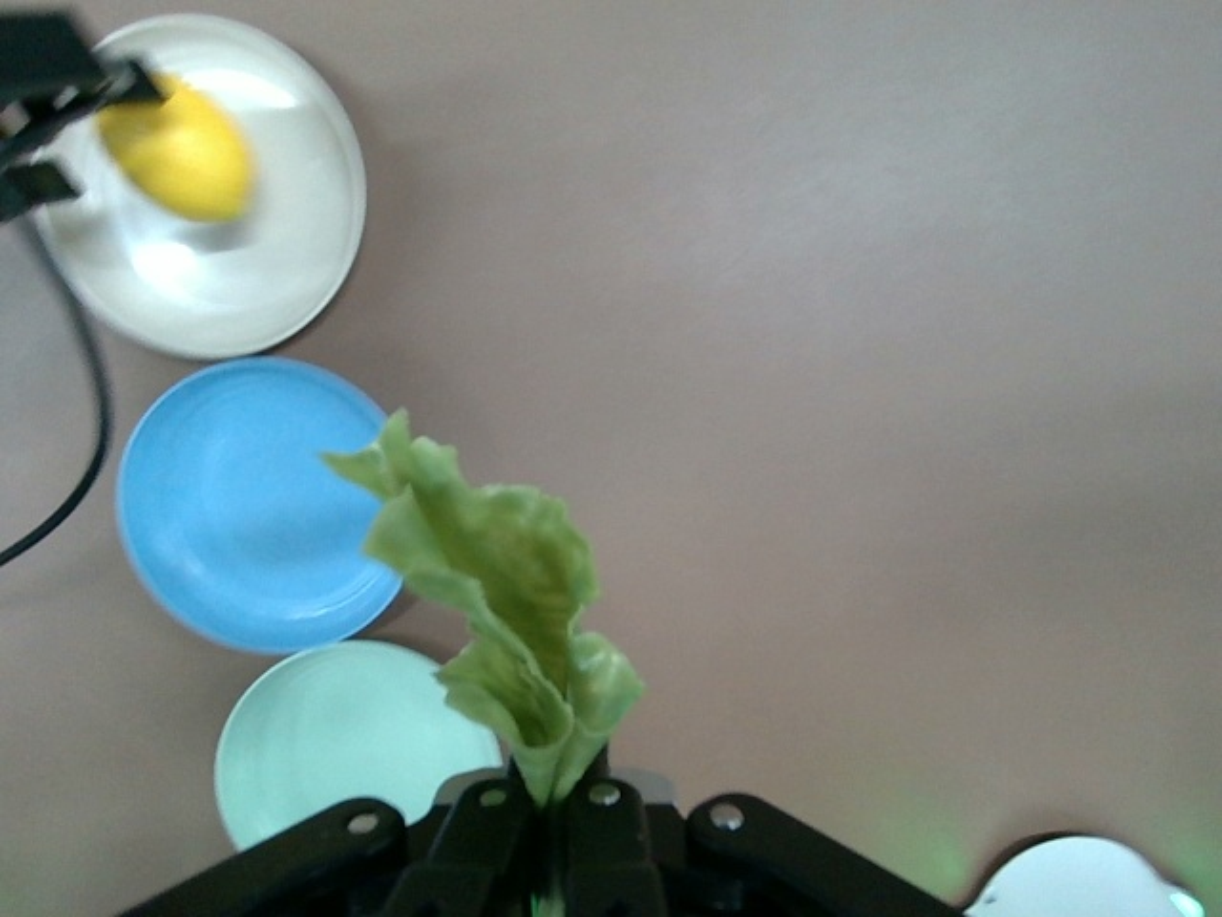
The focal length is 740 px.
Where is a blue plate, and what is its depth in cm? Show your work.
Position in the image: (239, 530)
Opposite edges: (241, 360), (268, 651)
Size in the image = √((268 − 241)² + (651 − 360)²) = 292 px
Actual size ≈ 19.4 cm
Distance from the camera = focal length × actual size ÷ size in the image = 740 × 19.4 ÷ 292 = 49.2 cm
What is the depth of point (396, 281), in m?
0.478
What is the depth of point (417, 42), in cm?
45.3
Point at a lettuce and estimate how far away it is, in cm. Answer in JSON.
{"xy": [493, 553], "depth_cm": 12.9}
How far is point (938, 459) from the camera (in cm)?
50.2
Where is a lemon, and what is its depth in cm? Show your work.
Position in the image: (180, 148)
Opposite edges: (143, 191), (222, 111)
Size in the image = √((222 − 143)² + (191 − 111)²) = 112 px
Actual size ≈ 6.4 cm
Distance from the camera = focal length × actual size ÷ size in the image = 740 × 6.4 ÷ 112 = 42.3 cm
